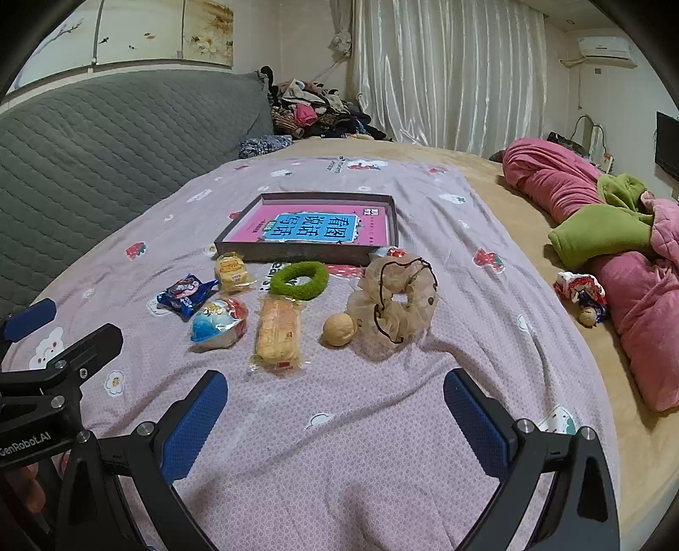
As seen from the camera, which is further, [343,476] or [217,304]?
[217,304]

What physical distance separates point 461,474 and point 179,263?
0.494 metres

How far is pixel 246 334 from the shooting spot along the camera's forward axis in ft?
0.911

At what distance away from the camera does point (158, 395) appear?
20.6cm

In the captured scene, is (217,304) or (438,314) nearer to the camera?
(217,304)

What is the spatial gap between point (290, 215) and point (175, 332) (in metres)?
0.352

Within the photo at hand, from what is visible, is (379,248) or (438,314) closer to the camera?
(438,314)

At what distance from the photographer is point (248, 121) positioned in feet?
4.094

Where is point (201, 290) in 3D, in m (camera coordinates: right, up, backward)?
(-0.184, 0.008, -0.319)

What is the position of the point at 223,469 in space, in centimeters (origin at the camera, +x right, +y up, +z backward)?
(-9.1, -13.8, -16.0)

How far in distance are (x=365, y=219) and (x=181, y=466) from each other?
507 mm

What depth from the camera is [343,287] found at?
34.4 cm

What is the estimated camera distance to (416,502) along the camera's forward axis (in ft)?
0.478

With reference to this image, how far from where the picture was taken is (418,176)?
743 mm

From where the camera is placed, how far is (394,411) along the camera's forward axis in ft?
0.680

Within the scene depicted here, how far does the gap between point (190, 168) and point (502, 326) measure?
1.184 meters

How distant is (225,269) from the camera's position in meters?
0.350
